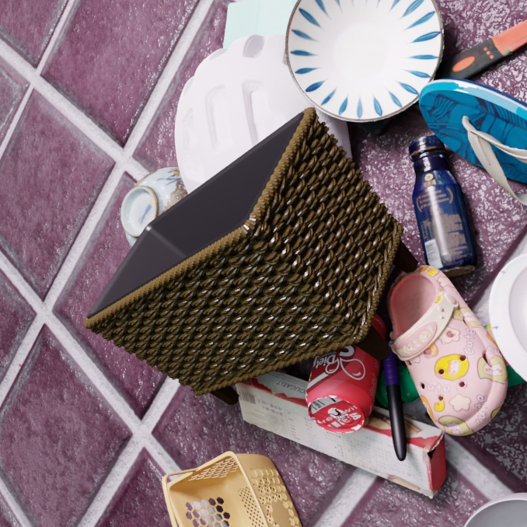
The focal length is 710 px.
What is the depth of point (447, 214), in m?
0.78
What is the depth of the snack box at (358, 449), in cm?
85.3
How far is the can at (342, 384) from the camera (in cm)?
81.1
